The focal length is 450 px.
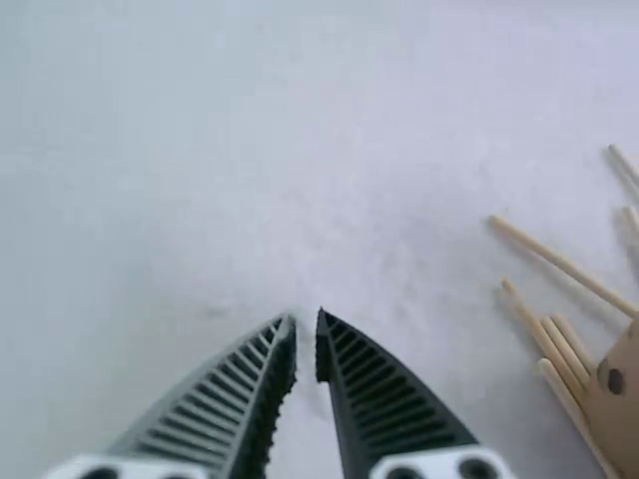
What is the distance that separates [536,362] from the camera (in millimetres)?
197

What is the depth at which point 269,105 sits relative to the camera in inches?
11.90

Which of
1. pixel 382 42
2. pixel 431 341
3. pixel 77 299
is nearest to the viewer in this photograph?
pixel 431 341

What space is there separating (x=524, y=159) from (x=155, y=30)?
0.296 metres

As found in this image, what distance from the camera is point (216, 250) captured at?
0.251 meters

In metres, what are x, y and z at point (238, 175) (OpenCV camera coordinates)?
(-0.051, -0.040, 0.276)

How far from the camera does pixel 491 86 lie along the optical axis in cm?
28.2

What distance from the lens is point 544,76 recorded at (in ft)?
0.919

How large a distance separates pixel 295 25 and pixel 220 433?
323 millimetres

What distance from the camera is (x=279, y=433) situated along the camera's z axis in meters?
0.198

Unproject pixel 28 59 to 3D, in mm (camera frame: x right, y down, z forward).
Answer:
(-240, -148, 369)

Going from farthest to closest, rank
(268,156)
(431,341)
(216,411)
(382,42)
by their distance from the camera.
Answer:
(382,42) > (268,156) > (431,341) > (216,411)

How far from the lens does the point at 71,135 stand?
0.315m

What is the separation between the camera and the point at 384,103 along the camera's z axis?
0.288 m

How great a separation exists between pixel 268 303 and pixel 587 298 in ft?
0.496

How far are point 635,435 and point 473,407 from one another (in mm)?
58

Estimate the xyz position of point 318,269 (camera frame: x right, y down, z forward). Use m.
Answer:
(-0.001, 0.016, 0.235)

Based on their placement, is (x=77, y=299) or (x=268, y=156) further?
(x=268, y=156)

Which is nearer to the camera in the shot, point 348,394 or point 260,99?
point 348,394

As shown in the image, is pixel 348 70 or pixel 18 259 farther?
pixel 348 70

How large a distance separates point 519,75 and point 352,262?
0.165m

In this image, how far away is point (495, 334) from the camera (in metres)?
0.206

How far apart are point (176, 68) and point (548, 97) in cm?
25.5
